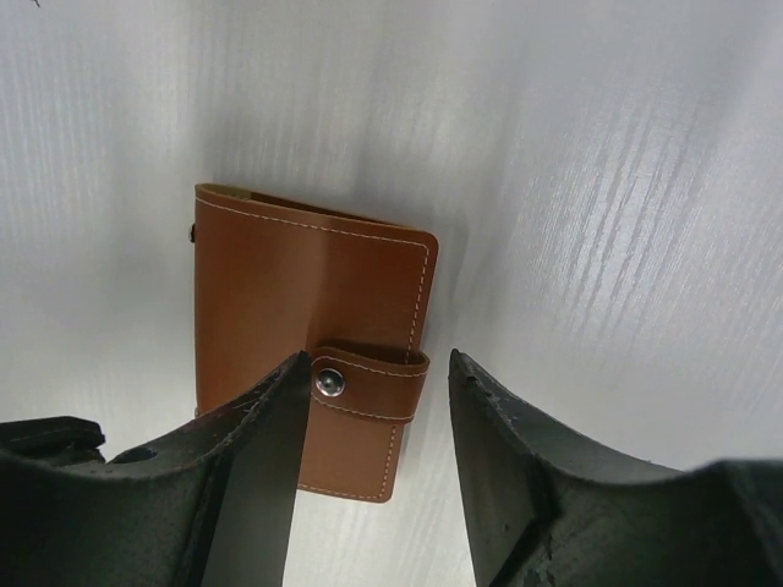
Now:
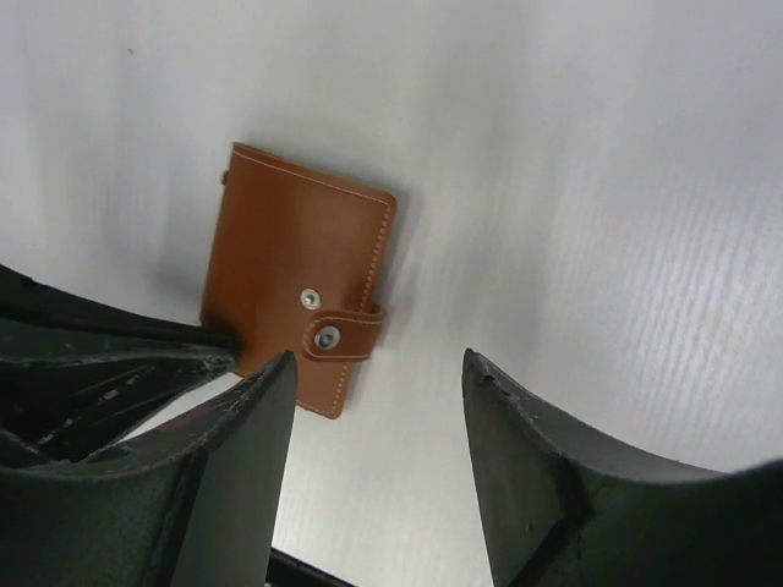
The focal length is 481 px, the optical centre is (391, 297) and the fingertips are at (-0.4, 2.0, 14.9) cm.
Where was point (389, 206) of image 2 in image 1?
[429, 248]
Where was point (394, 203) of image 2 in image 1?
[435, 244]
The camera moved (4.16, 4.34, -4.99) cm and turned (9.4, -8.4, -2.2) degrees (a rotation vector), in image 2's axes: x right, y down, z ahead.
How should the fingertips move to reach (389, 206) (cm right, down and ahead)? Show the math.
Match in image 1: (429, 248)
Lens distortion: small
With the camera's turn undone = (429, 248) rotated by (-9.4, 8.4, 2.2) degrees = (502, 330)
Shift in y = 330 - 206 = 124 px
Pixels from centre = 330 - 297 = 33 px
Depth = (focal length × move down - pixels from centre × move ahead) / shift = (481 × 4.34 - 33 × (-4.99)) / 124 = (2087.54 - (-164.67)) / 124 = 2252.21 / 124 = 18.2 cm
Right of the camera = (x - centre x) × depth / focal length = (389 - 391) × 18.2 / 481 = -0.1 cm
Down from the camera = (y - centre y) × depth / focal length = (206 - 297) × 18.2 / 481 = -3.4 cm
From the fingertips = (right, down, depth) - fingertips = (-0.1, -3.4, 18.2) - (-0.4, 2.0, 14.9) = (0.3, -5.4, 3.3) cm
Would the fingertips close on that exact spot? no
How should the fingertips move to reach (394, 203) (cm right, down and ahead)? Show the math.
Match in image 1: (435, 244)
Lens distortion: small
With the camera's turn undone = (435, 244) rotated by (-9.4, 8.4, 2.2) degrees = (508, 326)
Shift in y = 326 - 203 = 123 px
Pixels from centre = 326 - 297 = 29 px
Depth = (focal length × move down - pixels from centre × move ahead) / shift = (481 × 4.34 - 29 × (-4.99)) / 123 = (2087.54 - (-144.71)) / 123 = 2232.25 / 123 = 18.1 cm
Right of the camera = (x - centre x) × depth / focal length = (394 - 391) × 18.1 / 481 = 0.1 cm
Down from the camera = (y - centre y) × depth / focal length = (203 - 297) × 18.1 / 481 = -3.5 cm
From the fingertips = (right, down, depth) - fingertips = (0.1, -3.5, 18.1) - (-0.4, 2.0, 14.9) = (0.5, -5.5, 3.2) cm
Would the fingertips close on that exact spot? no
